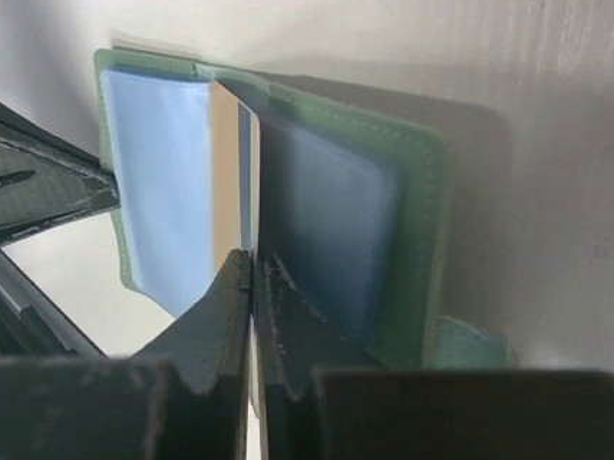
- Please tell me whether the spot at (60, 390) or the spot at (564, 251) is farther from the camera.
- the spot at (564, 251)
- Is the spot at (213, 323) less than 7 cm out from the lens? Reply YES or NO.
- NO
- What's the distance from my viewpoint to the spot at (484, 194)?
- 12.8 cm
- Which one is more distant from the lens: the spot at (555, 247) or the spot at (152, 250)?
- the spot at (152, 250)
